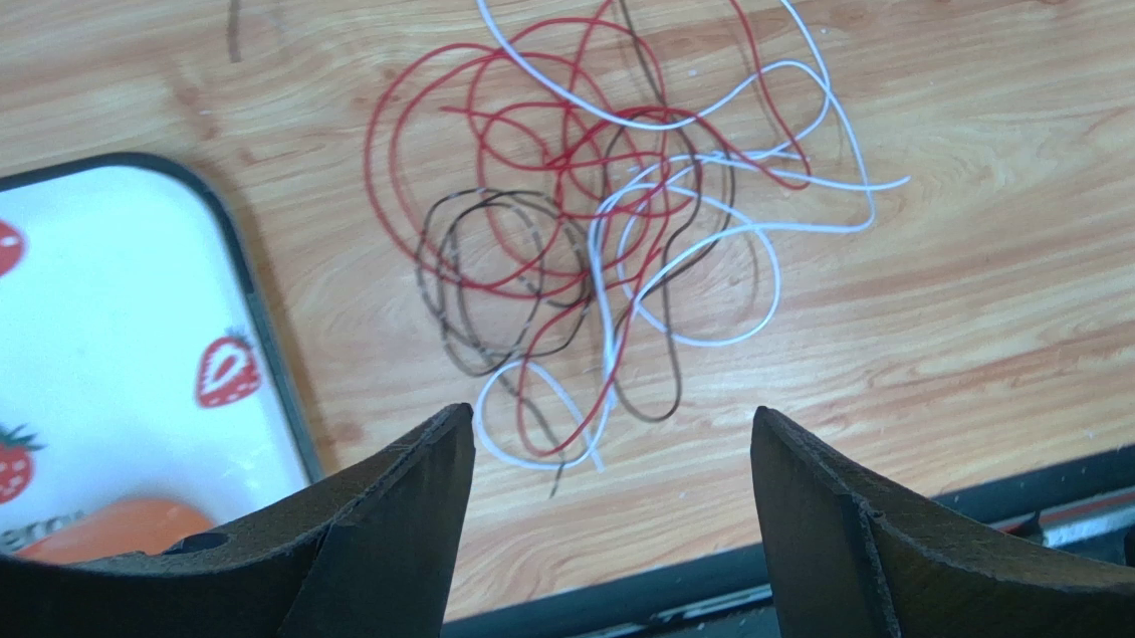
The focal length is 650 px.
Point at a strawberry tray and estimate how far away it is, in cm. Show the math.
Location: (131, 402)
Edges: (88, 160), (141, 504)
Apparent size = √((141 − 88)² + (504 − 160)²) = 348 px
Actual size ≈ 16.6 cm
Distance = focal length × actual size ÷ apparent size = 650 × 16.6 ÷ 348 = 31.0 cm
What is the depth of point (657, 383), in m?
0.343
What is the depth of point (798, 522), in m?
0.111
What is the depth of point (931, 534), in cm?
7.8
